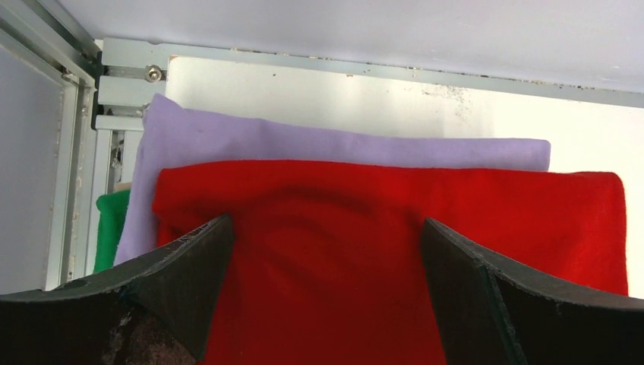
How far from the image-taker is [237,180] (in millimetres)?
141

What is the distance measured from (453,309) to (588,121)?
0.279 m

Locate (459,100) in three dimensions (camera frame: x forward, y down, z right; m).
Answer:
(0.265, -0.069, 0.106)

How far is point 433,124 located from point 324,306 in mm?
175

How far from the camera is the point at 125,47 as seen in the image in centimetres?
23.5

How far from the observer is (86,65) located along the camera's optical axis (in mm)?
224

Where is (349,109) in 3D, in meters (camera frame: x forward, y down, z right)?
(0.247, -0.057, 0.016)

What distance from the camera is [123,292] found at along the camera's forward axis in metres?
0.070

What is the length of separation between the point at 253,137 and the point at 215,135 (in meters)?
0.018

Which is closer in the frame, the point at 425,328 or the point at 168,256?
the point at 168,256

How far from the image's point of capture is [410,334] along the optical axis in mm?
147

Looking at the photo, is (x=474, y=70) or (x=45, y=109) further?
(x=474, y=70)

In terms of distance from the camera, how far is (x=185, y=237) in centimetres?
11.2

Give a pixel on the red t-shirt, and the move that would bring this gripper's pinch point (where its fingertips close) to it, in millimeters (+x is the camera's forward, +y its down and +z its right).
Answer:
(380,251), offset (-1, 12, 25)

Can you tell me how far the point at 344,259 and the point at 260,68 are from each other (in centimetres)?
16.2

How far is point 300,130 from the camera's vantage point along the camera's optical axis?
0.167m

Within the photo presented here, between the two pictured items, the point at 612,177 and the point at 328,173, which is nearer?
the point at 328,173

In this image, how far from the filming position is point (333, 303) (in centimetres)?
14.4

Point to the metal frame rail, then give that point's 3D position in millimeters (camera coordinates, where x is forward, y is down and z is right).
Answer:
(121,84), at (234, -73, -149)
